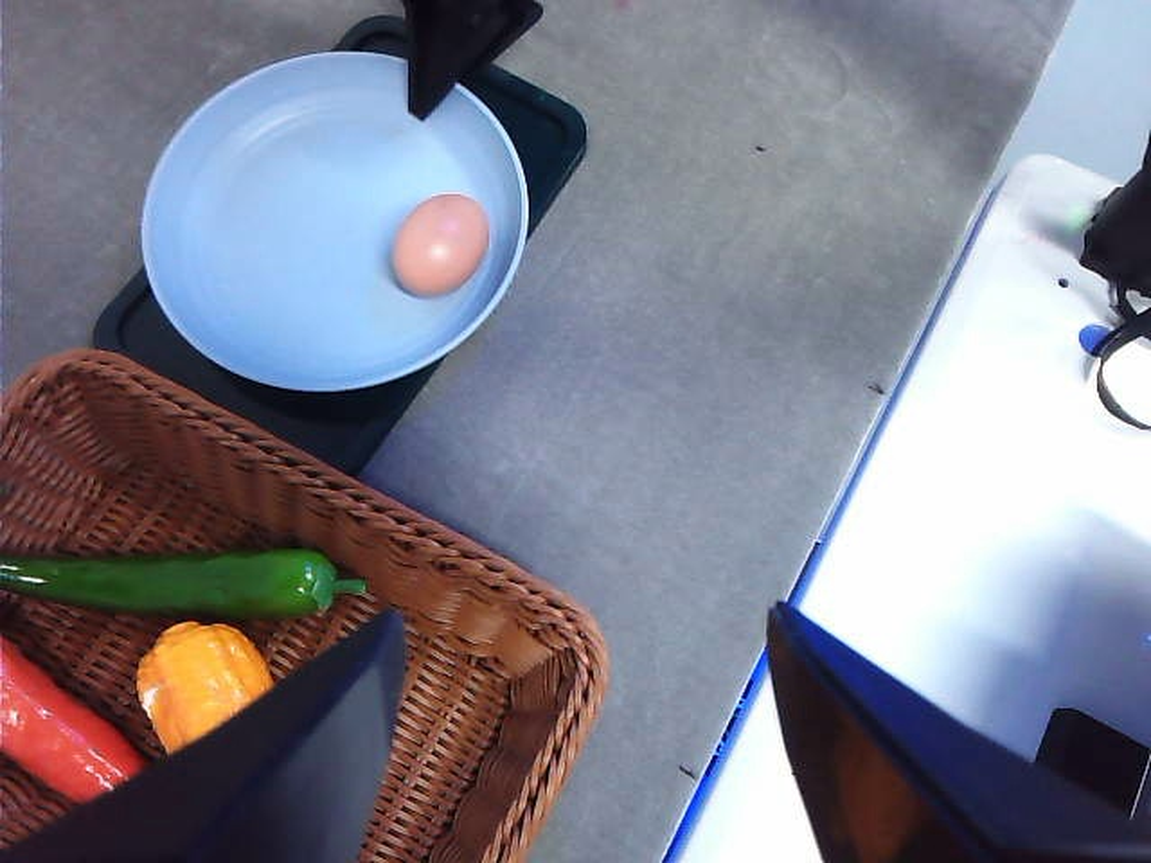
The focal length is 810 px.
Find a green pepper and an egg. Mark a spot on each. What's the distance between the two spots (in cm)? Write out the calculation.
Green pepper: at (290, 583), depth: about 35.6 cm
Egg: at (441, 238), depth: about 42.2 cm
Offset in the image plane: about 17.4 cm
Depth offset = 42.2 - 35.6 = 6.6 cm
Total distance = sqrt(offset in the image plane^2 + depth offset^2) = sqrt(17.4^2 + 6.6^2) = 18.6 cm
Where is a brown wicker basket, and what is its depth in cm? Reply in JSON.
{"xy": [121, 462], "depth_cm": 40.8}
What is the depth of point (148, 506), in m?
0.40
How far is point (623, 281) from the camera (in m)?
0.47
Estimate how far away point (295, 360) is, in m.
0.43
